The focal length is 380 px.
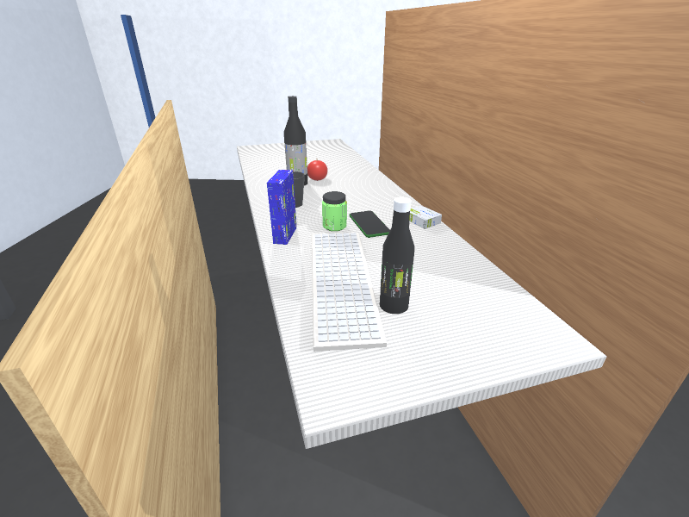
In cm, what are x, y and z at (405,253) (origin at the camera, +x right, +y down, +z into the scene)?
(11.1, -0.9, 69.6)

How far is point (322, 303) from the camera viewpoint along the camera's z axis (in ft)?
2.517

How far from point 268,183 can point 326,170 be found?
53.0 centimetres

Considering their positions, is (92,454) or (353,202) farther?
(353,202)

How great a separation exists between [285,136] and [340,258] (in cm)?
60.8

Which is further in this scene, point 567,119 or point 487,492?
point 487,492

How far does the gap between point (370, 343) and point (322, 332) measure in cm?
9.0

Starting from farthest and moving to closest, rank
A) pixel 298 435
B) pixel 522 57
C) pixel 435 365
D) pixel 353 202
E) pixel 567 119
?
1. pixel 298 435
2. pixel 353 202
3. pixel 522 57
4. pixel 567 119
5. pixel 435 365

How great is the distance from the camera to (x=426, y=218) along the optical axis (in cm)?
109.0

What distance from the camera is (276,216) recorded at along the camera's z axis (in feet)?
3.204

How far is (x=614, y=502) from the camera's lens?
135.6 cm

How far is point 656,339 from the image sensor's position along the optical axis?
81.0 cm

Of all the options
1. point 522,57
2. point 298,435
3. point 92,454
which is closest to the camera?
point 92,454

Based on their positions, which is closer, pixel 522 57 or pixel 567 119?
pixel 567 119

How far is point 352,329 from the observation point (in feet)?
2.299

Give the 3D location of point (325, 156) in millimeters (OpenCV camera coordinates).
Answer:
(-84, -464, 1738)

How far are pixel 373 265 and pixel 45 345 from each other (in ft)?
2.148

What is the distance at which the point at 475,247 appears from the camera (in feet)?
4.559

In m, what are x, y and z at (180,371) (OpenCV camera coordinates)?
(-0.442, 0.305, 1.030)

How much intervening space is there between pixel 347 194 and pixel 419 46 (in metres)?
0.738

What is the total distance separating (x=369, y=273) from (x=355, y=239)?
14.6cm

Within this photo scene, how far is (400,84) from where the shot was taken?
5.829 feet

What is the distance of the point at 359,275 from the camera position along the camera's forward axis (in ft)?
2.812
